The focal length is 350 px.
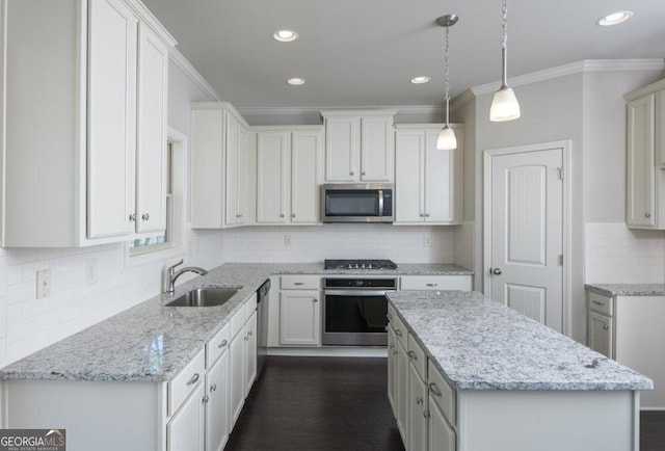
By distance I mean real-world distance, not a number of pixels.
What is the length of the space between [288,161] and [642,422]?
3727mm

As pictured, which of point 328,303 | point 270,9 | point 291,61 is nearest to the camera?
point 270,9

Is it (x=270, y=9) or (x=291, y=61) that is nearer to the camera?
(x=270, y=9)

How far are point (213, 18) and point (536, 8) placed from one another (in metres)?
2.05

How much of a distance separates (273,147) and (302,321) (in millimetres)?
1929

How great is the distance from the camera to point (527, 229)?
3.21 metres

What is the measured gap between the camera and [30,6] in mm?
1308

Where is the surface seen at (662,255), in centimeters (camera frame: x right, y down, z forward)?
(279, 25, 294)

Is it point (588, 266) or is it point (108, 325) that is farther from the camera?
point (588, 266)

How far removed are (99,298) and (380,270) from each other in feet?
8.05

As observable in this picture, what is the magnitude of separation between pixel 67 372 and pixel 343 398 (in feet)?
6.77

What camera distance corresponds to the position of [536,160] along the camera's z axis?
124 inches

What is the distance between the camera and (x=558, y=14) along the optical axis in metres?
2.23

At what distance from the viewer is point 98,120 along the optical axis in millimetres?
1367

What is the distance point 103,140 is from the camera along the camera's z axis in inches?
55.2

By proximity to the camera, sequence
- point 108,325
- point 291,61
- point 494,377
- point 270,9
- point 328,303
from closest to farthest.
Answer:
point 494,377 → point 108,325 → point 270,9 → point 291,61 → point 328,303

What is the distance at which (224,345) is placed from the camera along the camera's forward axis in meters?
2.03

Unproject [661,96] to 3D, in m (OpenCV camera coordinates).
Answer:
(2.50, -0.98, 2.64)

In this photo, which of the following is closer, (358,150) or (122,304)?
(122,304)

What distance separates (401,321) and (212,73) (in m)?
2.68

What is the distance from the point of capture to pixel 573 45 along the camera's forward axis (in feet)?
8.65

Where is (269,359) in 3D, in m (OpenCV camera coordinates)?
(-0.66, 1.40, 3.65)

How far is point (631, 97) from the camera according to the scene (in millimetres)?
2859
